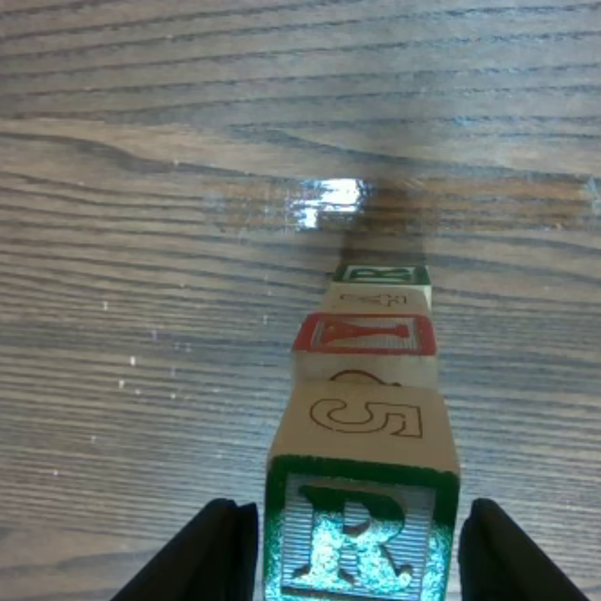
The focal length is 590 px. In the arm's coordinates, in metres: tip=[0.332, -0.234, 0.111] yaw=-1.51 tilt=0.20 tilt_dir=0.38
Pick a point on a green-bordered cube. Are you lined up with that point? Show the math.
Green-bordered cube: pixel (361, 495)
Where the gripper would land: (332, 534)
Offset right in the picture ≈ 0.005 m
Offset up in the picture ≈ 0.010 m
Picture right, in the arm's axes = (cos(yaw), sin(yaw)) = (cos(-1.51), sin(-1.51)) = (0.061, -0.998)
Picture up, in the arm's axes = (-sin(yaw), cos(yaw)) = (0.998, 0.061)
Move = offset right × picture right + offset up × picture up = 0.005 × (0.061, -0.998) + 0.010 × (0.998, 0.061) = (0.010, -0.004) m
Target = tip + move = (0.332, -0.234) + (0.010, -0.004) = (0.342, -0.238) m
Distance to move = √(0.010² + (-0.004)²) = 0.011 m
Lined up (within 0.02 m)? 0.011 < 0.02, so yes
